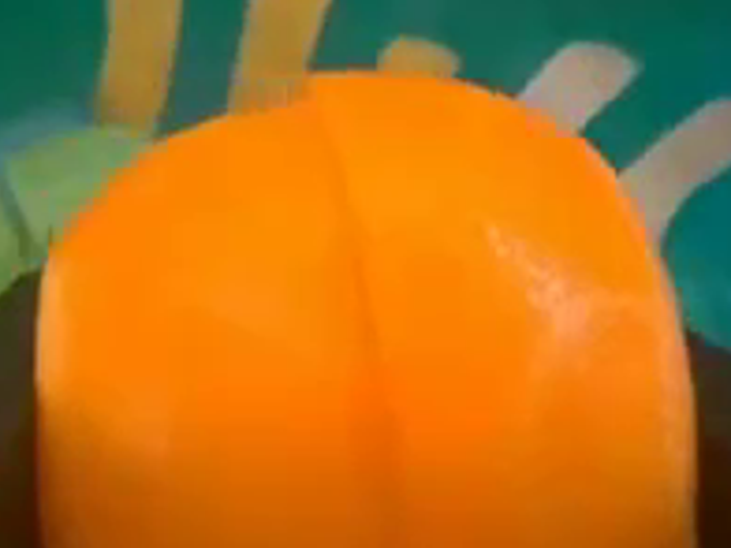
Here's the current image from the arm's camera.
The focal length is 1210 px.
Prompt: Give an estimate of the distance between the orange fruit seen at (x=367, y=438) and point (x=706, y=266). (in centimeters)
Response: I'd say 18.6 cm.

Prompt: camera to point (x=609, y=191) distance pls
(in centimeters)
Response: That's 8.8 cm.

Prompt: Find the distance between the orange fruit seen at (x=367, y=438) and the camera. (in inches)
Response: Roughly 3.0 in from the viewpoint.

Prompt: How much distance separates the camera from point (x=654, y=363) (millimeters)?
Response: Estimated at 81 mm.

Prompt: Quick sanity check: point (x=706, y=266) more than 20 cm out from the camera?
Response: yep

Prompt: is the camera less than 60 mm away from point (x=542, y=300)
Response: nope

